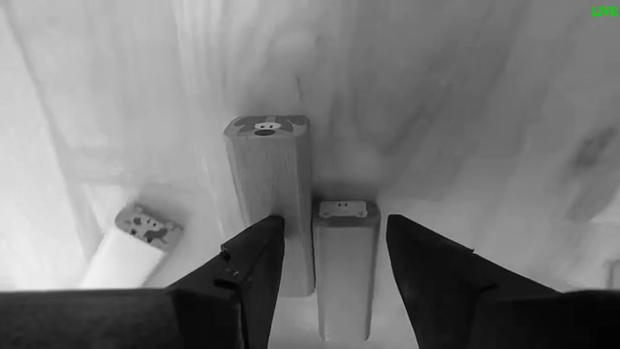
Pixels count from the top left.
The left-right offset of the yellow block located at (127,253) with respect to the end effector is eight centimetres to the left.
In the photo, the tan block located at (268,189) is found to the left of the gripper.
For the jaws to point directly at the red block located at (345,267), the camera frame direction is down.
